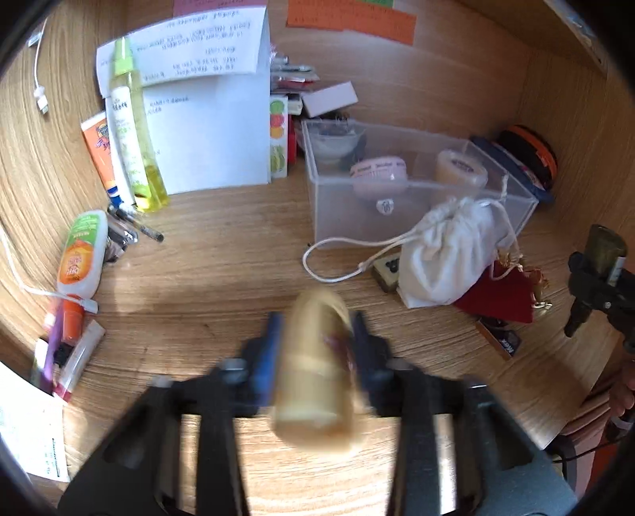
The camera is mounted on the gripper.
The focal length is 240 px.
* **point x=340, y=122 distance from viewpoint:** 26.9 cm
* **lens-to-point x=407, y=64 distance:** 29.5 cm
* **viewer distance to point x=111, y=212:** 21.7 cm
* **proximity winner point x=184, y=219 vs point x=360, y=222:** point x=360, y=222
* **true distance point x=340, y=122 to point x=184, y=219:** 21.7 cm
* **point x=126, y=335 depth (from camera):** 14.2 cm
